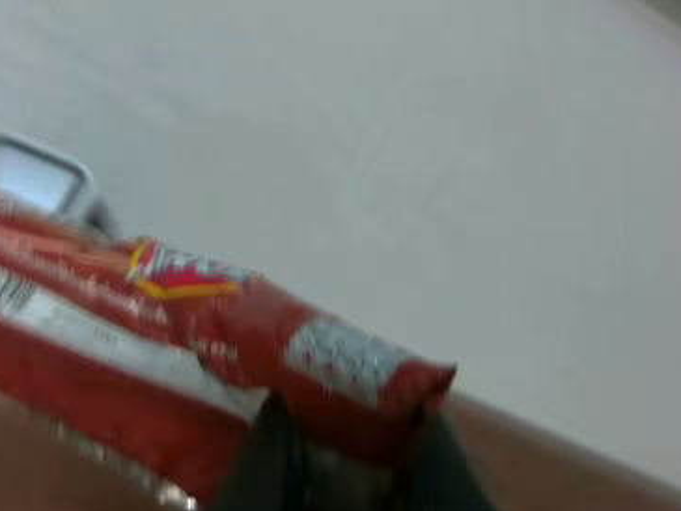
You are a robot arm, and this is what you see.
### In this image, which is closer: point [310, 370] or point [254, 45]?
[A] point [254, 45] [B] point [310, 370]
B

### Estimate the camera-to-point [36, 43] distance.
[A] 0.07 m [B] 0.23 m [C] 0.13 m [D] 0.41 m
D

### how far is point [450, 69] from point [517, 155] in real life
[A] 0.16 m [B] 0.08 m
B

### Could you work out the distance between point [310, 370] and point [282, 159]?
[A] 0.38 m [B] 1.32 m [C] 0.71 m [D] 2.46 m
A

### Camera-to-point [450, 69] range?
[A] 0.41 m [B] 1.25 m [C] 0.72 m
A

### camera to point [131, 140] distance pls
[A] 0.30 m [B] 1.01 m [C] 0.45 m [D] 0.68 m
C

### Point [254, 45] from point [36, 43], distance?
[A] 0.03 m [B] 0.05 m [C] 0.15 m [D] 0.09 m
C

